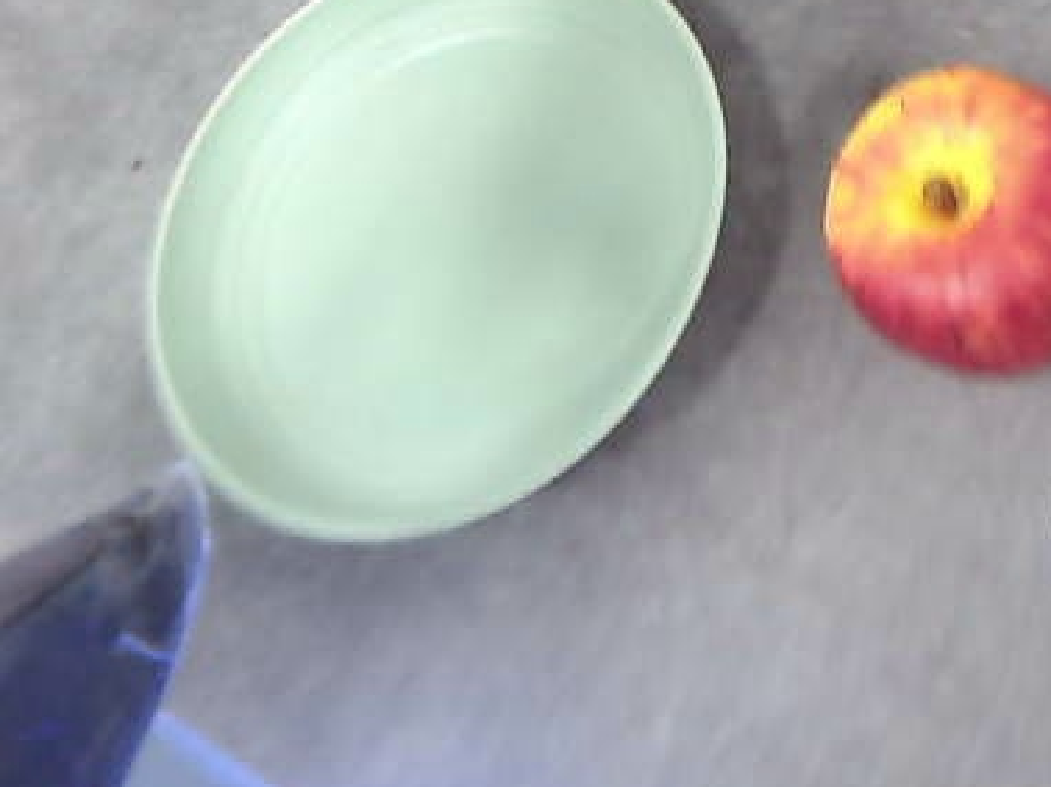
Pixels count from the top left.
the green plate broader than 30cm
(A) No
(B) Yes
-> (A)
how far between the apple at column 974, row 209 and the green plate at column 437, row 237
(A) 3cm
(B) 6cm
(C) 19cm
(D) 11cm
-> (C)
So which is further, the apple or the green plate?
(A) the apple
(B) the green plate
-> (B)
